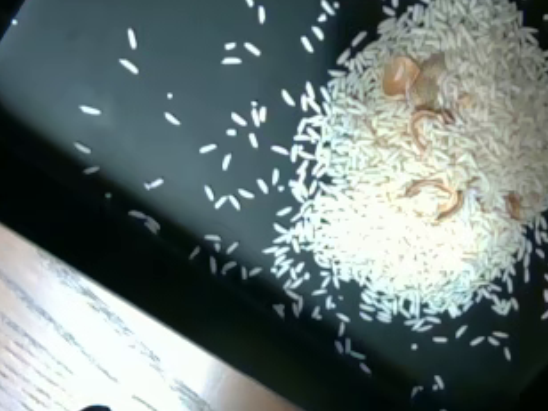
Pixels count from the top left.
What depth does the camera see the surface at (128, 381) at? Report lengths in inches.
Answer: 10.0 in.
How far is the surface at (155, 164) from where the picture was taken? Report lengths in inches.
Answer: 9.0 in.
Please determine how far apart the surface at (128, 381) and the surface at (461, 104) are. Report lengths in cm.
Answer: 17.9 cm.
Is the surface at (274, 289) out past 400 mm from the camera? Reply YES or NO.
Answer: NO.
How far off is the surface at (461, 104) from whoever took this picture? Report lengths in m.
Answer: 0.214 m.
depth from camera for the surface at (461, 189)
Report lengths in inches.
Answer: 8.7 in.
